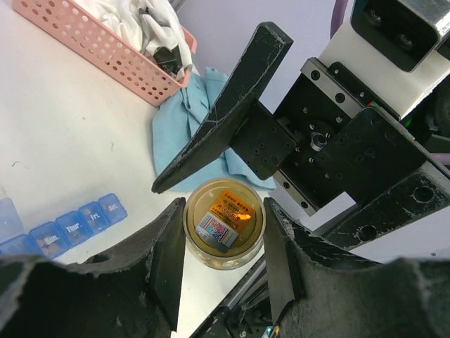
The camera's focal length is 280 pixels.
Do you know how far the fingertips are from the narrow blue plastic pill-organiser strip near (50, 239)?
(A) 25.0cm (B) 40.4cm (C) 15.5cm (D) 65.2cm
A
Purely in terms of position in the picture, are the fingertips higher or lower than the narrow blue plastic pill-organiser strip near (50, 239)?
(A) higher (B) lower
A
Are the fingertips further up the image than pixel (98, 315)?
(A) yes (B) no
A
